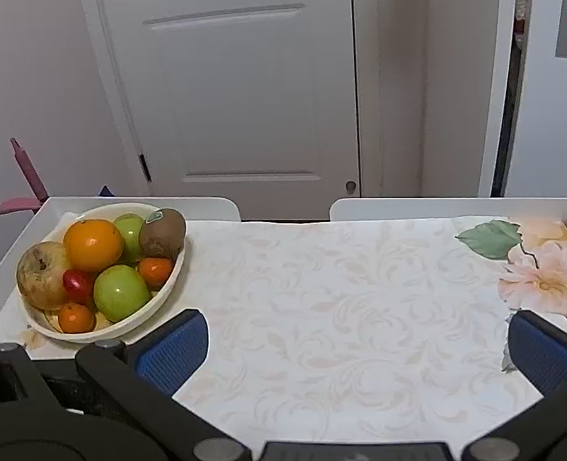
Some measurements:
Looking at this photo, is the spot at pixel x=331, y=18 farther from the camera than the spot at pixel x=416, y=429?
A: No B: Yes
Answer:
B
What is the depth value of the spot at pixel x=360, y=96?
A: 28 in B: 98 in C: 53 in D: 181 in
Answer:
C
Now determine: the spot at pixel x=324, y=234 or the spot at pixel x=11, y=36, which is farther from the camera?
A: the spot at pixel x=324, y=234 B: the spot at pixel x=11, y=36
Answer:
B
Could you check if the spot at pixel x=278, y=419 is closer to the camera than 9.7 in?
A: Yes B: No
Answer:
B
Estimate the distance between the camera and the spot at pixel x=60, y=35.
A: 28 in B: 46 in
Answer:
B
Using depth, how far is the spot at pixel x=278, y=419 from the spot at pixel x=331, y=18?
A: 78 in B: 44 in
Answer:
B
